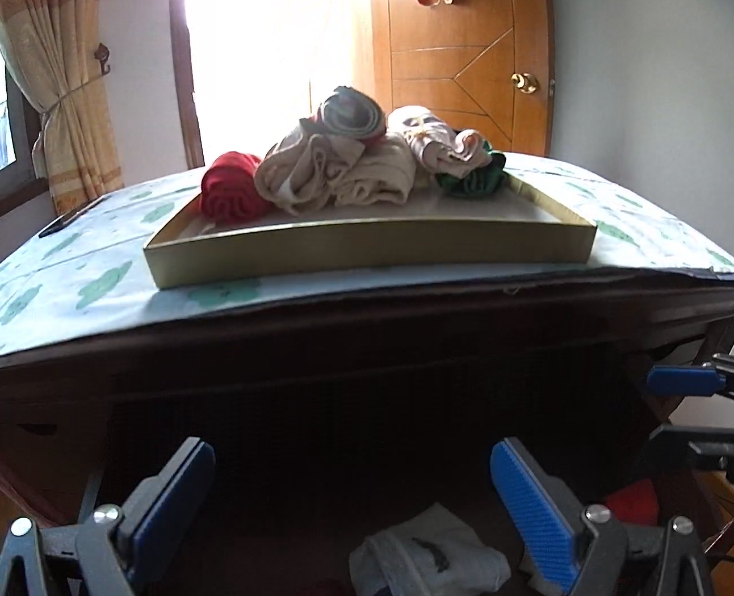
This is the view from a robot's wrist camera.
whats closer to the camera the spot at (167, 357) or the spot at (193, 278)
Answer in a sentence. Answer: Looking at the spot at (167, 357) and the spot at (193, 278), what sits nearer the lens is the spot at (167, 357).
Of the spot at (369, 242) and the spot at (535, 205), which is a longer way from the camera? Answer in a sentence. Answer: From the camera's viewpoint, the farther of the spot at (369, 242) and the spot at (535, 205) is the spot at (535, 205).
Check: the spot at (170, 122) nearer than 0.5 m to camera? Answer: no
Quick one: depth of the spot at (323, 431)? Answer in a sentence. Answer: The distance between the lens and the spot at (323, 431) is 0.286 m.
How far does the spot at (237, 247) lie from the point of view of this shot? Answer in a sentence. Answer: The distance from the camera to the spot at (237, 247) is 0.193 m.
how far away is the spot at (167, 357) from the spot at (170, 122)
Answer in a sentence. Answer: The 3D distance between the spot at (170, 122) and the spot at (167, 357) comes to 1.186 m.
